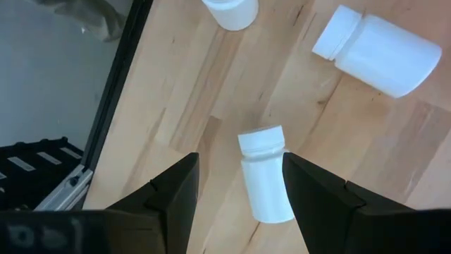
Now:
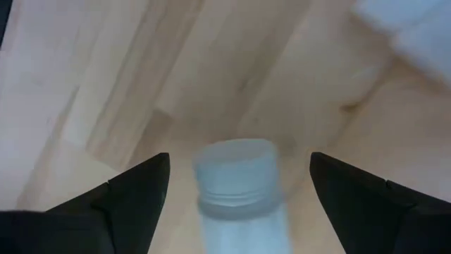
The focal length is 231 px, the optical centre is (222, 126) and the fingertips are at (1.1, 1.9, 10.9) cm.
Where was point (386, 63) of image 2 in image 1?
[336, 76]
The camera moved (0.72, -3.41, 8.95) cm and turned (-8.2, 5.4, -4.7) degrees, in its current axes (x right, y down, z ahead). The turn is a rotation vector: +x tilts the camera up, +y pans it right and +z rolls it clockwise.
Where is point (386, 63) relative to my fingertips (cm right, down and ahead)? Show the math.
In image 1: (336, 76)
Lens distortion: small
Without the rotation = (336, 76) rotated by (8.2, -5.4, 4.7) degrees = (319, 52)
Disparity in x = 319 − 386 = -67 px
Pixels from centre = 319 − 222 = 97 px
Depth = (focal length × move right − pixels from centre × move ahead) / disparity = (231 × 0.72 − 97 × 8.95) / (-67) = (166.32 − 868.15) / (-67) = -701.83 / (-67) = 10.5 cm
Right of the camera = (x − centre x) × depth / focal length = (386 − 222) × 10.5 / 231 = 7.5 cm
Down from the camera = (y − centre y) × depth / focal length = (63 − 126) × 10.5 / 231 = -2.9 cm
From the fingertips = (right, down, depth) − fingertips = (7.5, -2.9, 10.5) − (1.1, 1.9, 10.9) = (6.4, -4.8, -0.4) cm
Between the fingers? no
